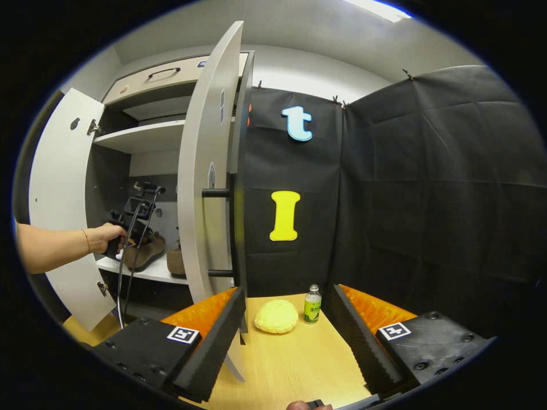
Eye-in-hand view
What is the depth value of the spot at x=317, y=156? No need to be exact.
46 in.
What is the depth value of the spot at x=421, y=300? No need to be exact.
20 in.
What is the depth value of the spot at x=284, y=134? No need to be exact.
43 in.
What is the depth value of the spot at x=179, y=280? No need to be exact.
16 in.
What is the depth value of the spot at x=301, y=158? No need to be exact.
45 in.
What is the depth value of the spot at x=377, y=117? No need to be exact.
34 in.
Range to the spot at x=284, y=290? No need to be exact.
46 in.
